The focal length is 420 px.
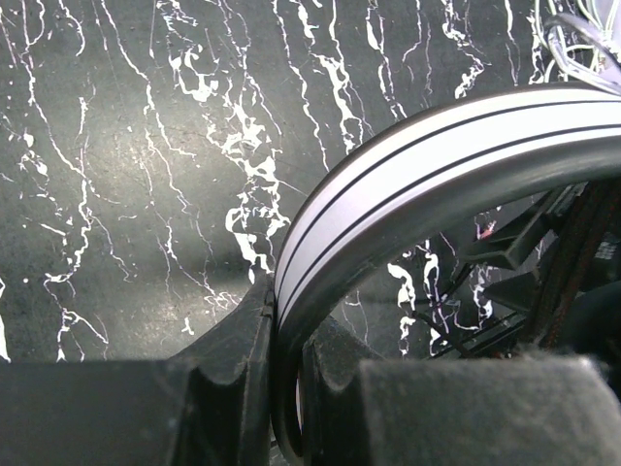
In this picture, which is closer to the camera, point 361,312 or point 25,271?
point 25,271

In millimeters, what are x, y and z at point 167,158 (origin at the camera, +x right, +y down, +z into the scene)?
(-116, -60, 335)

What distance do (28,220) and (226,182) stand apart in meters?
0.151

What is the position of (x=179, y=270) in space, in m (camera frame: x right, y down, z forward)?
(-0.109, 0.031, 0.342)

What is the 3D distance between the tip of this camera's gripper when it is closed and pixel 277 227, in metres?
0.232

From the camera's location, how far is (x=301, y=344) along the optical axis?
0.091m

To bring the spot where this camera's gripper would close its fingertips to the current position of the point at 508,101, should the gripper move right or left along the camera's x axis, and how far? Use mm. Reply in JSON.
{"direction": "right", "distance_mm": 51}

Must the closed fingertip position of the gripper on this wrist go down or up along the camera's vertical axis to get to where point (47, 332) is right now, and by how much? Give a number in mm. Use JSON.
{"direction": "down", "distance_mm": 55}

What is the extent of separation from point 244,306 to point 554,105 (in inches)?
3.35

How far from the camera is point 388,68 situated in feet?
1.396

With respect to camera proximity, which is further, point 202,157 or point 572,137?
point 202,157

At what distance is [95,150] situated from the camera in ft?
1.020

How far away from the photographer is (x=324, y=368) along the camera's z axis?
0.072 m

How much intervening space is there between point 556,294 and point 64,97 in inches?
13.01

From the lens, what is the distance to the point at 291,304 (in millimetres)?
92

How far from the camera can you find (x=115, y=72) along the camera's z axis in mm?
315

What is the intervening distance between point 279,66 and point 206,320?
0.763 feet

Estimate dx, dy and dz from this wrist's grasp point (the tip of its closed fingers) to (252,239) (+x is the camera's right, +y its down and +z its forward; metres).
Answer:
(-0.042, -0.014, 0.220)

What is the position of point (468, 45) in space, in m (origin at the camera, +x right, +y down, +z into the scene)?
(0.174, -0.208, 0.471)

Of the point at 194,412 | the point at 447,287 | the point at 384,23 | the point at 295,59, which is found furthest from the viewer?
the point at 447,287

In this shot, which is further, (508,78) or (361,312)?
(508,78)

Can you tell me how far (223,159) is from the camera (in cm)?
35.5

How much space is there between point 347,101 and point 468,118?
332 millimetres

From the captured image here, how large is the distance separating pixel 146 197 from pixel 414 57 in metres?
0.305

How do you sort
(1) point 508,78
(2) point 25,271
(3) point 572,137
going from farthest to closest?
1. (1) point 508,78
2. (2) point 25,271
3. (3) point 572,137

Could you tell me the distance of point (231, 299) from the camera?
362 mm

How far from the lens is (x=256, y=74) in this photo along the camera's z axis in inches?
14.38
